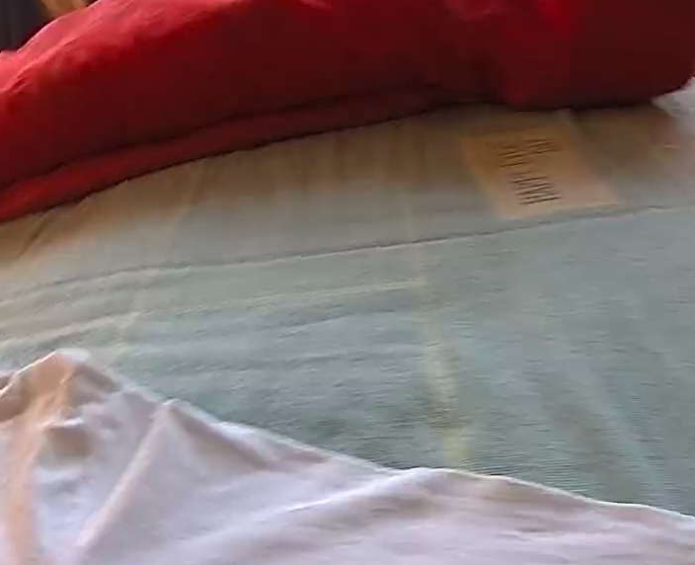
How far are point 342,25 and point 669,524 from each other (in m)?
0.466

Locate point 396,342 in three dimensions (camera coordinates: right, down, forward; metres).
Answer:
(0.022, 0.027, 0.336)

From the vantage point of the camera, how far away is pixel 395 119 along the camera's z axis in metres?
0.618

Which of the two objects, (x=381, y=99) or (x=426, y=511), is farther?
(x=381, y=99)

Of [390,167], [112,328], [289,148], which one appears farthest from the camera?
[289,148]

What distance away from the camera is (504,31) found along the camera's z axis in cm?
56.0

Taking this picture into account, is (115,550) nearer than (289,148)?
Yes

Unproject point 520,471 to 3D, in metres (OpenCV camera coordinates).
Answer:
(0.063, 0.066, 0.253)

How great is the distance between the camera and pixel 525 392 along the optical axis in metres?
0.291

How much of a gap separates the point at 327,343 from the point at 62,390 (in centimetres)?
12.4

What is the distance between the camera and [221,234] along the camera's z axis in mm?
470

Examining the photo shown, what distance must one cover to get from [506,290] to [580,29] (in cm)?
30.0

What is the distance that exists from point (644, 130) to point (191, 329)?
381 millimetres

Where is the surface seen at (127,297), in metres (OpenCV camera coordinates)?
(-0.128, 0.006, 0.418)

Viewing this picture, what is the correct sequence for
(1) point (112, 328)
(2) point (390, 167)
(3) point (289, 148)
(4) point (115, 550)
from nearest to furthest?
(4) point (115, 550) → (1) point (112, 328) → (2) point (390, 167) → (3) point (289, 148)

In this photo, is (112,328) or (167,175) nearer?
(112,328)

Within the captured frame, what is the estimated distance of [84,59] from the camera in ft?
1.950

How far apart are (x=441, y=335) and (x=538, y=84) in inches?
12.70

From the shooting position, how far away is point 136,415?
0.293m

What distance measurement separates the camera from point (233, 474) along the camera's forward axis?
270 millimetres

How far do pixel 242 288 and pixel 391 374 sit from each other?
123 mm

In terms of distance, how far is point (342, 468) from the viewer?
0.269 m

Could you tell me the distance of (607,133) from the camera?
535mm
